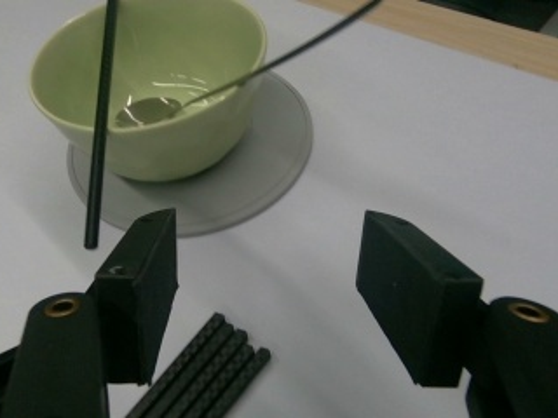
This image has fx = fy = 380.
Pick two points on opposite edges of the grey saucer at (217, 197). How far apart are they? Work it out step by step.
True size ≈ 13.9 cm
Opposite edges: (121, 228), (310, 115)
Size in the image = sqrt((310 - 121)^2 + (228 - 115)^2) = 220 px
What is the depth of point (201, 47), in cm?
24.0
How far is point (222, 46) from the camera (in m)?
0.230
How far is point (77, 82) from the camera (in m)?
0.222
